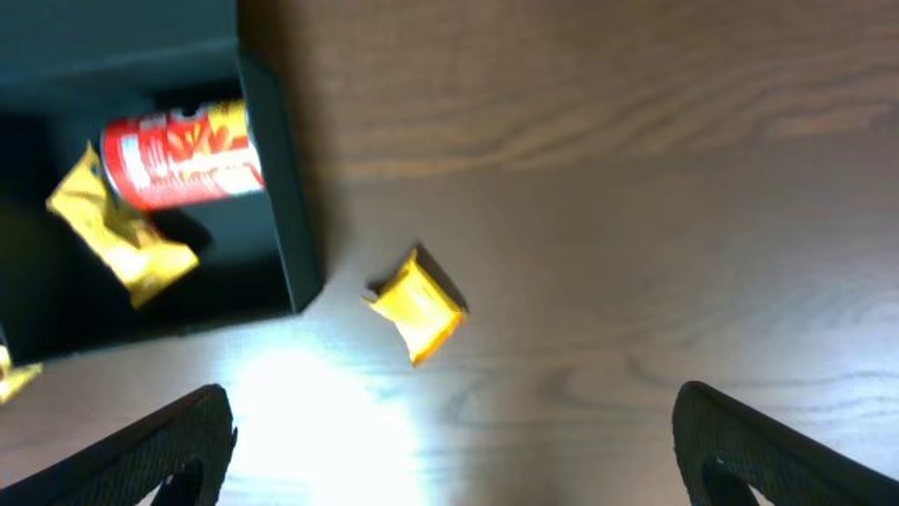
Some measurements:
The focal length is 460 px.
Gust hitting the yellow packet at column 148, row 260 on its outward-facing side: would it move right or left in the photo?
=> right
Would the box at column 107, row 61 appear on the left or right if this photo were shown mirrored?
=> right
